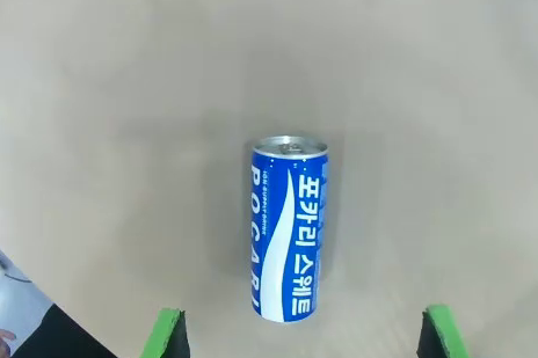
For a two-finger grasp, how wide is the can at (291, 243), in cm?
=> 5.1 centimetres
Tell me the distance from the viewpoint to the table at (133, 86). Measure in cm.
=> The depth is 31.1 centimetres.
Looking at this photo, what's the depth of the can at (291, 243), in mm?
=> About 278 millimetres.
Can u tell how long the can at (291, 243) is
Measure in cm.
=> That's around 13.7 centimetres.
